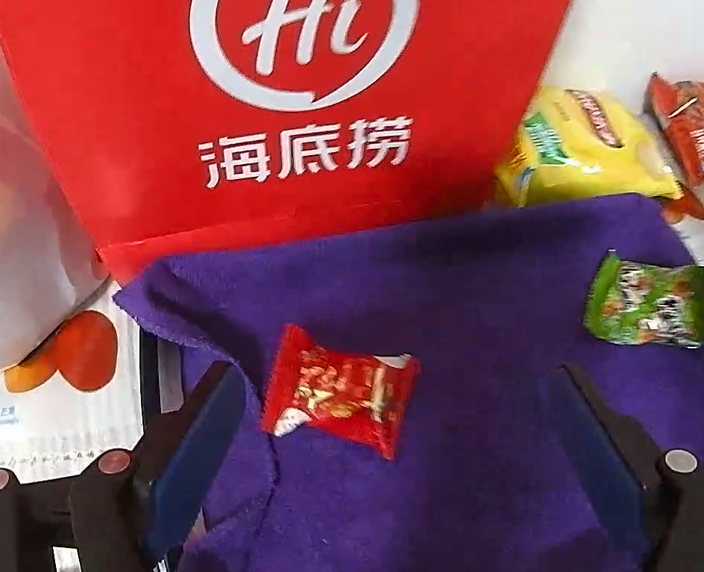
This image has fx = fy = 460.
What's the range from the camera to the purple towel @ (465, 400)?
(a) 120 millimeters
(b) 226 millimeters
(b)
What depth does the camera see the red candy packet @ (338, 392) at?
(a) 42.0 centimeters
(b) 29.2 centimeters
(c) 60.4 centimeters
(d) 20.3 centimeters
(d)
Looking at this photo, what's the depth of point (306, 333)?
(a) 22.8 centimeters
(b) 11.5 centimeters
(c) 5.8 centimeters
(a)
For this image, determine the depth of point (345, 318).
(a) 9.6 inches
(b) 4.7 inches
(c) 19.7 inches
(a)
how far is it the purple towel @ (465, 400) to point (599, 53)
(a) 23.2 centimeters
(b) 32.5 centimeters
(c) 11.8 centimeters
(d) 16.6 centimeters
(b)
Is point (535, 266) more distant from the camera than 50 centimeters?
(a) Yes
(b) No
(b)
